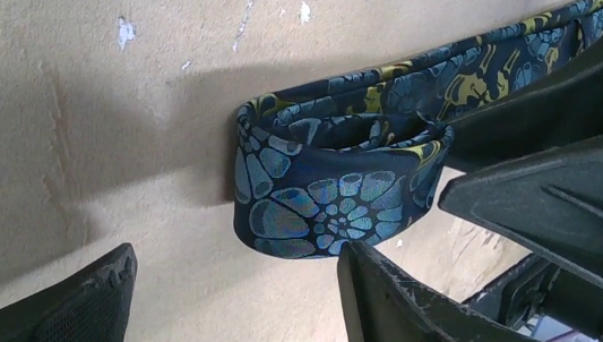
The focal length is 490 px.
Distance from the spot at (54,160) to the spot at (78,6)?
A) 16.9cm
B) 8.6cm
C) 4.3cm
C) 4.3cm
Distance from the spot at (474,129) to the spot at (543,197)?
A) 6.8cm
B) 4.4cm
B) 4.4cm
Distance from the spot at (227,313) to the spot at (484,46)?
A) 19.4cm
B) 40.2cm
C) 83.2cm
A) 19.4cm
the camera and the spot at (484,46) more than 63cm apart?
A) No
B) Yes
A) No
